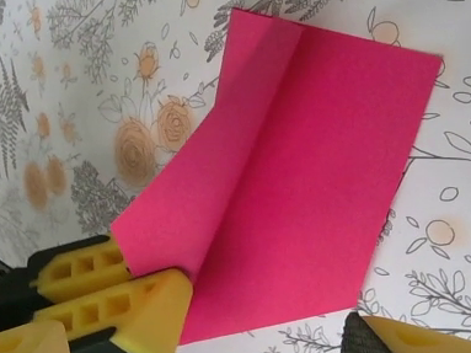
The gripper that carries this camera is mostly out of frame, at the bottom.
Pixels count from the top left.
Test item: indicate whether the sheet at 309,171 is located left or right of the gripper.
right
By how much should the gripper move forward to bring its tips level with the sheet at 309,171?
0.095m
